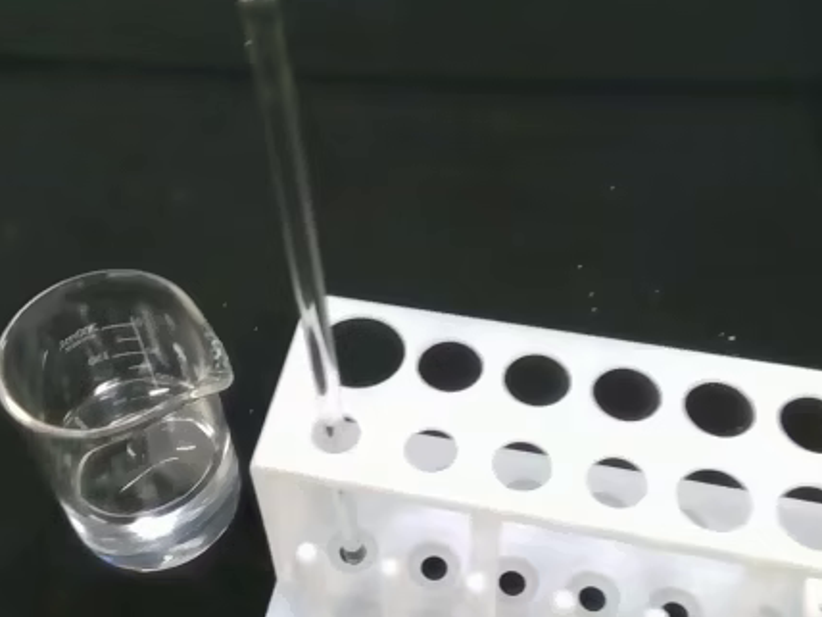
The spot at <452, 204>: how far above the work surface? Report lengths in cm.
0.0 cm.
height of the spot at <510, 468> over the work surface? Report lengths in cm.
6.9 cm.
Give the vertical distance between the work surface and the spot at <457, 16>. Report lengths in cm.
0.0 cm.
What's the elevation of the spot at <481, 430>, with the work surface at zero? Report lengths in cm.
8.9 cm.
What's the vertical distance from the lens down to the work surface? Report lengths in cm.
40.1 cm.
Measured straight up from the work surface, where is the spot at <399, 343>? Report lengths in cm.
8.1 cm.
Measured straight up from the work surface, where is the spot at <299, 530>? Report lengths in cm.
4.0 cm.
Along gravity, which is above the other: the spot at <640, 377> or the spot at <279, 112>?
The spot at <279, 112>.
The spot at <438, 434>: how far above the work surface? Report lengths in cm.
8.3 cm.
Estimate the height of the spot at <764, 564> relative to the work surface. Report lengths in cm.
8.7 cm.
